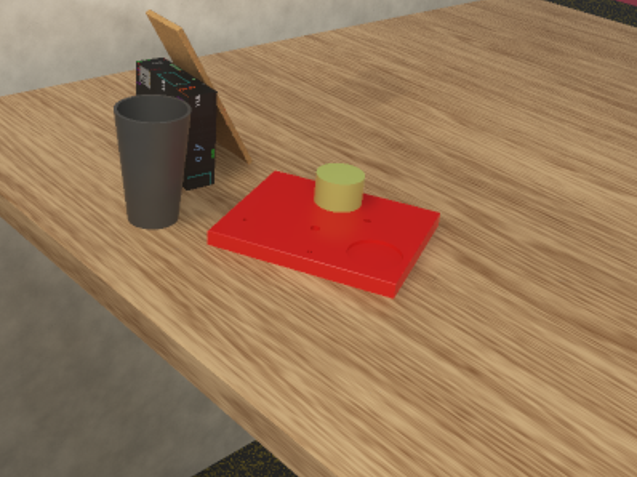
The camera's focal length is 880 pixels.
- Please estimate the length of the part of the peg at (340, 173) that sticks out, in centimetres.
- 2.8 cm
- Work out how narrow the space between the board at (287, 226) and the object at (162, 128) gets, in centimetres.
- 4.1 cm
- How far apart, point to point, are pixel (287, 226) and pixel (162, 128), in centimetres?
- 13.9 cm
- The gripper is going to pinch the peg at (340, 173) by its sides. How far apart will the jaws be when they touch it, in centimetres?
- 4.5 cm
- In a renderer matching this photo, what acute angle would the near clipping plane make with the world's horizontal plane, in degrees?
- 60°
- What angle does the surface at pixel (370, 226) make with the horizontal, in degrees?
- 1°
